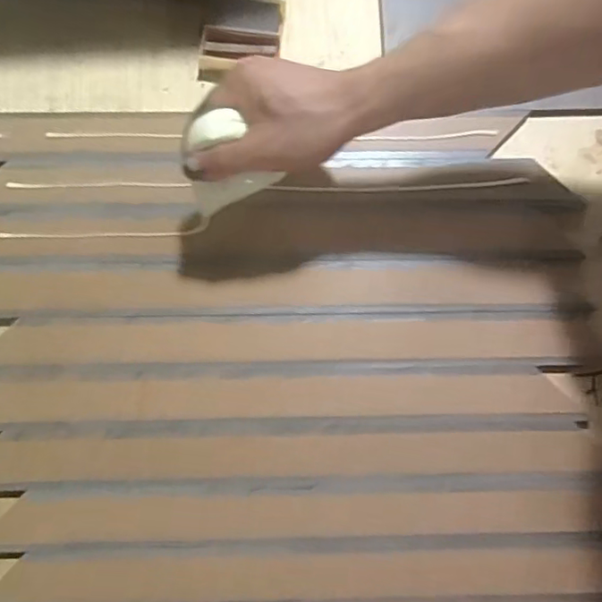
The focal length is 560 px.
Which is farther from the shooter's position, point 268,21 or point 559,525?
point 268,21

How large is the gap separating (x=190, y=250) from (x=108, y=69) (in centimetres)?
18.4

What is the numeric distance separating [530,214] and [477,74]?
0.540ft

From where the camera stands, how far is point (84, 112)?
1.628ft

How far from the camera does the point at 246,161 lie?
0.383 m

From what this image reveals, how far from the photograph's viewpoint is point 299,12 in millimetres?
525

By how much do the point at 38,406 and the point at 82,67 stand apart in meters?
0.295

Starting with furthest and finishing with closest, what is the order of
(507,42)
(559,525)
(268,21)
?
(268,21) > (559,525) > (507,42)

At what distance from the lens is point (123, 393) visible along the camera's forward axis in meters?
0.436

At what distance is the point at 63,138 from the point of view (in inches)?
19.29

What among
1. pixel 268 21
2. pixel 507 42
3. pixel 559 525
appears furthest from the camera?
pixel 268 21

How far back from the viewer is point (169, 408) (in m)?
0.434

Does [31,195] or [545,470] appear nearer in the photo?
[545,470]

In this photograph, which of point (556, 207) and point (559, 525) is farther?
point (556, 207)

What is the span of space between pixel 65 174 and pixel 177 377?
0.199 metres

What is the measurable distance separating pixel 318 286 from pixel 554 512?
0.253 metres

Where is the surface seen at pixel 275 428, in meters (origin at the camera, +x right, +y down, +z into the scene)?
(-0.020, 0.102, 0.431)

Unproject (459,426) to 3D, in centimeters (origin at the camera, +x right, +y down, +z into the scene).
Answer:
(12.5, 10.0, 43.4)

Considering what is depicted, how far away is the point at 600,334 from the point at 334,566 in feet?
0.933

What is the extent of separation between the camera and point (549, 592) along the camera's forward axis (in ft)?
1.328

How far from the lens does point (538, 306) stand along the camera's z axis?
46.0cm

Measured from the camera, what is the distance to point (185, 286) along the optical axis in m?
0.454

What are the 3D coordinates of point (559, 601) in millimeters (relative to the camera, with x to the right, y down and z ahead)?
(195, 227, 403)
